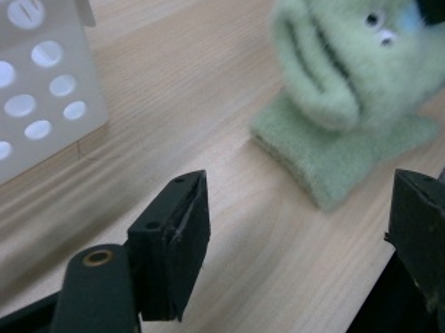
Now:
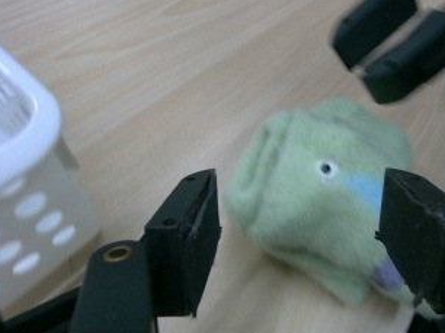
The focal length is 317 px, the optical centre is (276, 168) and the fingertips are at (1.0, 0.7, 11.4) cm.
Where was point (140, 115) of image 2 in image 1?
[150, 27]
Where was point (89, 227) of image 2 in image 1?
[99, 113]
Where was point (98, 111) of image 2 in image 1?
[109, 18]
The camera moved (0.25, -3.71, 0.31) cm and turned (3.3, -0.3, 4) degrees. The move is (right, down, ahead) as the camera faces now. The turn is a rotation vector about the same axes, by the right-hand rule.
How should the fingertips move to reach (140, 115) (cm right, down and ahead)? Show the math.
In image 1: (150, 27)
Lens distortion: small
Corrected for the turn = (150, 27) rotated by (-3.3, 0.3, -4) degrees = (146, 57)
Shift in y = 57 − 115 = -58 px
Pixels from centre = 57 − 168 = -111 px
Depth = (focal length × move down − pixels from centre × move ahead) ÷ shift = (317 × (-3.71) − (-111) × 0.31) ÷ (-58) = (-1176.07 − (-34.41)) ÷ (-58) = -1141.66 ÷ (-58) = 19.7 cm
Right of the camera = (x − centre x) × depth ÷ focal length = (140 − 276) × 19.7 ÷ 317 = -8.5 cm
Down from the camera = (y − centre y) × depth ÷ focal length = (115 − 168) × 19.7 ÷ 317 = -3.3 cm
Offset = (right, down, depth) − fingertips = (-8.5, -3.3, 19.7) − (1.0, 0.7, 11.4) = (-9.5, -4.0, 8.3) cm
Would closing now pinch that exact spot? no
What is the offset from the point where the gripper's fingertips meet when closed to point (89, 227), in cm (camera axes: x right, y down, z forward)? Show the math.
In image 1: (99, 113)
Lens distortion: small
Corrected for the turn = (99, 113) rotated by (-3.3, 0.3, -4) degrees = (100, 144)
Shift in y = 144 − 227 = -83 px
Pixels from centre = 144 − 168 = -24 px
Depth = (focal length × move down − pixels from centre × move ahead) ÷ shift = (317 × (-3.71) − (-24) × 0.31) ÷ (-83) = (-1176.07 − (-7.44)) ÷ (-83) = -1168.63 ÷ (-83) = 14.1 cm
Right of the camera = (x − centre x) × depth ÷ focal length = (89 − 276) × 14.1 ÷ 317 = -8.3 cm
Down from the camera = (y − centre y) × depth ÷ focal length = (227 − 168) × 14.1 ÷ 317 = 2.6 cm
Offset = (right, down, depth) − fingertips = (-8.3, 2.6, 14.1) − (1.0, 0.7, 11.4) = (-9.3, 1.9, 2.7) cm
Would closing now pinch that exact spot? no
